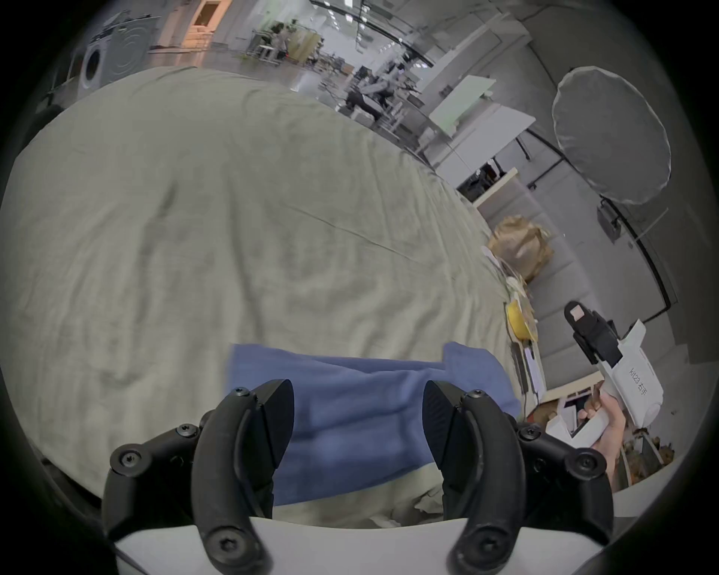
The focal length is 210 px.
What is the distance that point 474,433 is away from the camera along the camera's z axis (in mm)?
56

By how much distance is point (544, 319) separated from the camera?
28.63 inches

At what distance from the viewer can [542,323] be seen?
0.73 m
